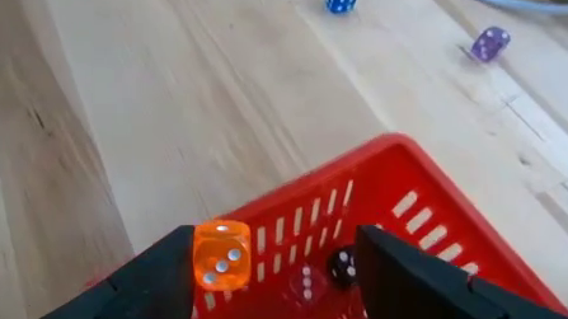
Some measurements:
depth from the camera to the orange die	3.9 in.
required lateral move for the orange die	Left.
